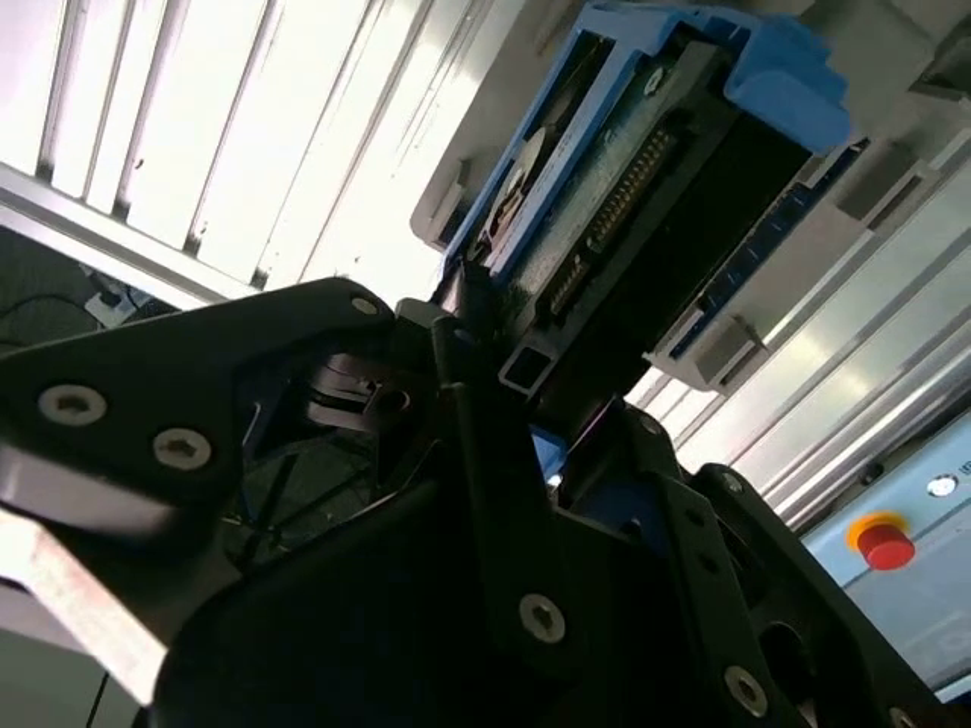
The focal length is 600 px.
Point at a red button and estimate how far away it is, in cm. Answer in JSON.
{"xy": [885, 545], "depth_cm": 36.9}
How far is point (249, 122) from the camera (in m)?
0.301
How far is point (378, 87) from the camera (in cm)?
29.1
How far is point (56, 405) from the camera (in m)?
0.065
